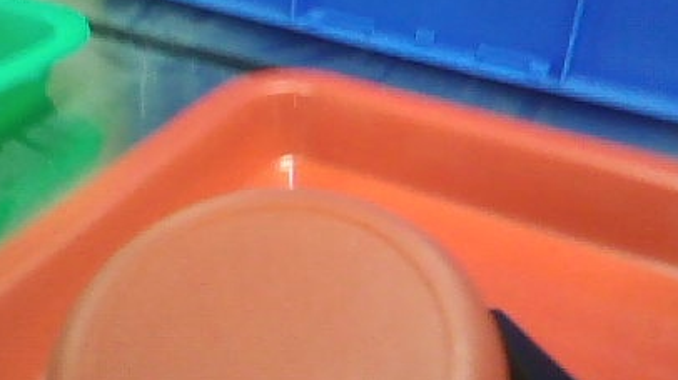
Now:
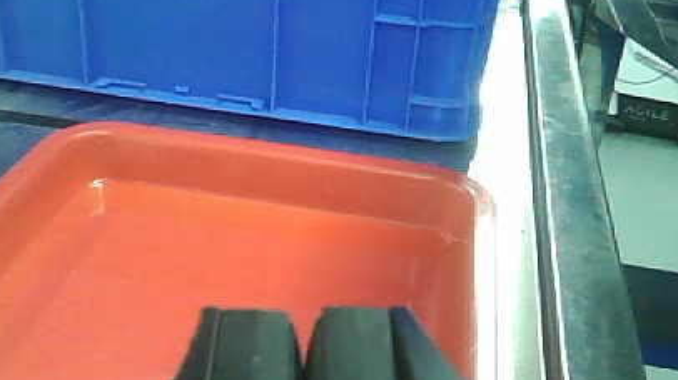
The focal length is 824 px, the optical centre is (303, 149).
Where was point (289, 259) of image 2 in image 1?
[597, 352]
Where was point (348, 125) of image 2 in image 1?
out of view
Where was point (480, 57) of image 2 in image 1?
out of view
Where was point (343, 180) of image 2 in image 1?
out of view
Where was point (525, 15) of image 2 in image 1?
out of view
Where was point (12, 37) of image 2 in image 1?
out of view
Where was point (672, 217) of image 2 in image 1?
out of view
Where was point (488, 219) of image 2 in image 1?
out of view
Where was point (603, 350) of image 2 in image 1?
out of view
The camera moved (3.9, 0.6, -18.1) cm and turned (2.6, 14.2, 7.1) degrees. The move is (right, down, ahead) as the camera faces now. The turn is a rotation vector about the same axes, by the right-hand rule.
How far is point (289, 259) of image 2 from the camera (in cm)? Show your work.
Match in image 1: (597, 352)
Lens distortion: small
With the camera's turn undone = (597, 352) rotated by (-2.6, -14.2, -7.1) degrees = (407, 355)
Shift in x = 407 - 289 = 118 px
Pixels from centre = 407 - 303 = 104 px
Depth = (focal length · move right - pixels from centre · move ahead) / shift = (824 · 3.9 - 104 · (-18.1)) / 118 = (3213.6 - (-1882.4)) / 118 = 5096 / 118 = 43.2 cm
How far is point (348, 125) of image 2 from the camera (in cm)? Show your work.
Match in image 1: out of view, so can't triangulate
Depth by eye ≈ 56.0 cm
